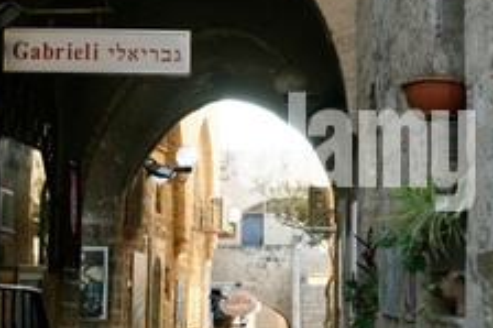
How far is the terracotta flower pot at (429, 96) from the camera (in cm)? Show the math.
Edge pixels: (401, 88), (465, 90)
True span ≈ 23.5 cm
Apparent span = √((465 − 401)² + (90 − 88)²) = 64 px
Focal length ≈ 1010 px
Depth = focal length × true span / apparent span = 1010 × 23.5 / 64 = 370.9 cm
